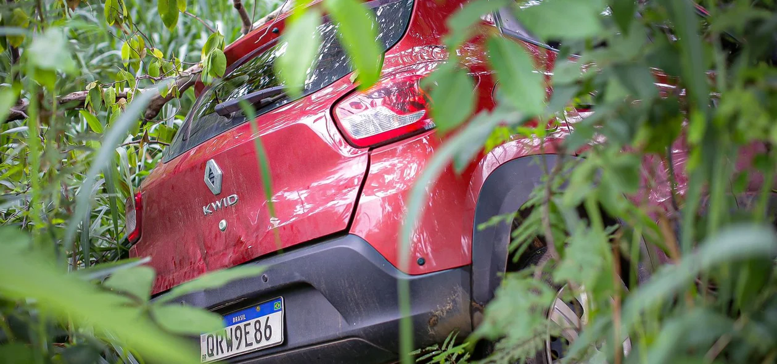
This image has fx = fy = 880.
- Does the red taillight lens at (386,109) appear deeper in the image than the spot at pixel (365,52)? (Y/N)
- Y
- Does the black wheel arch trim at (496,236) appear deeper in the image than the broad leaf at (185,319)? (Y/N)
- Y
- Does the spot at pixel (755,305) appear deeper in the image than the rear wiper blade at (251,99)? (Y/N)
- N
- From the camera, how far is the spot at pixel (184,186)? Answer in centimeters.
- roughly 290 centimeters
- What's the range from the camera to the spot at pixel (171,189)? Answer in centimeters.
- roughly 296 centimeters
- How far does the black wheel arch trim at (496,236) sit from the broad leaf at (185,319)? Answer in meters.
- roughly 1.12 meters
